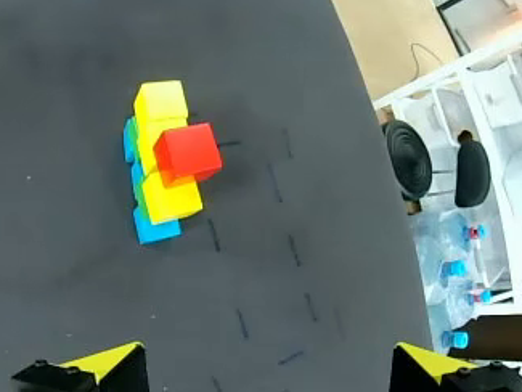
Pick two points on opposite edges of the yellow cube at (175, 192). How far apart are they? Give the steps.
Actual span ≈ 3.4 cm
Endpoints: (145, 199), (196, 188)
Apparent span = √((196 − 145)² + (199 − 188)²) = 52 px
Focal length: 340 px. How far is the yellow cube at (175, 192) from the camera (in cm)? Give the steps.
Depth = focal length × actual span / apparent span = 340 × 3.4 / 52 = 22.2 cm
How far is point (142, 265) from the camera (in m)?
0.274
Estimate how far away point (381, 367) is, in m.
0.412
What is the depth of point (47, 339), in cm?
21.9
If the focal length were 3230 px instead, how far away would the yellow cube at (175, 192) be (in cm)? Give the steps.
Depth = focal length × actual span / apparent span = 3230 × 3.4 / 52 = 211.2 cm
